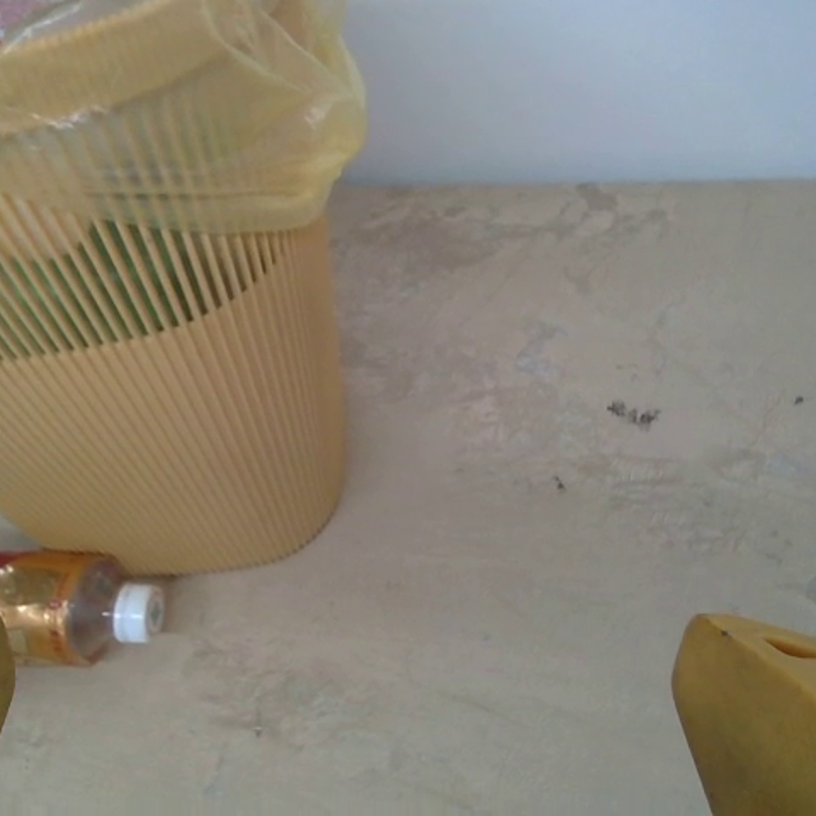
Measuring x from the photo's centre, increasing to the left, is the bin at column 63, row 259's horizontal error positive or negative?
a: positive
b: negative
a: positive
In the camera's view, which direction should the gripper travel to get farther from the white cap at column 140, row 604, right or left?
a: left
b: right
b: right
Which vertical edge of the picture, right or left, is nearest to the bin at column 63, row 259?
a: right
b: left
b: left
